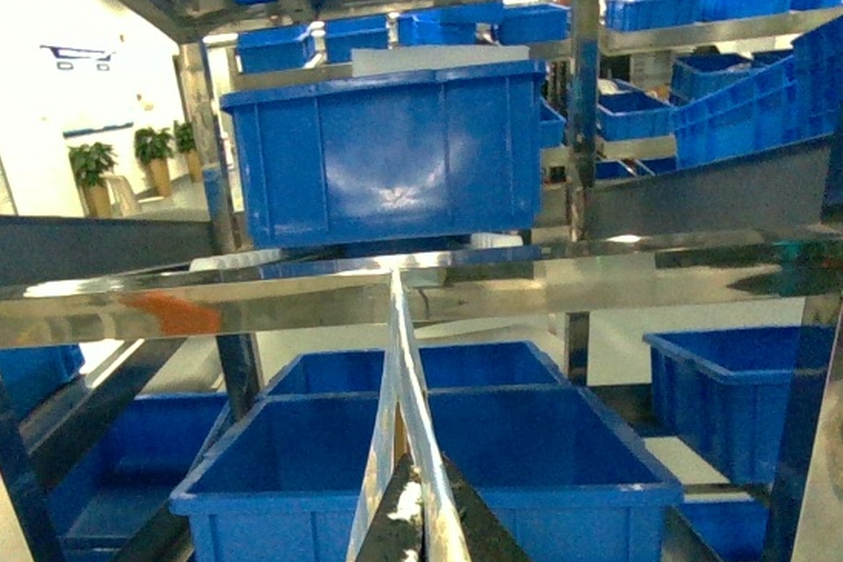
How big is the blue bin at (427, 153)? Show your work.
Actual size ≈ 32.4 cm
Edges: (242, 171), (537, 143)
Apparent size = sqrt((537 - 242)^2 + (171 - 143)^2) = 296 px
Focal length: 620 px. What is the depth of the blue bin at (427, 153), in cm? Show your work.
Distance from the camera = focal length * actual size / apparent size = 620 * 32.4 / 296 = 67.9 cm
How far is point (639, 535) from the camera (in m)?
0.551
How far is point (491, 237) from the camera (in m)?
0.735
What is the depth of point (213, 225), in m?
1.116
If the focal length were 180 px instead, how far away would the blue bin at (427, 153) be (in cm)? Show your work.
Distance from the camera = focal length * actual size / apparent size = 180 * 32.4 / 296 = 19.7 cm
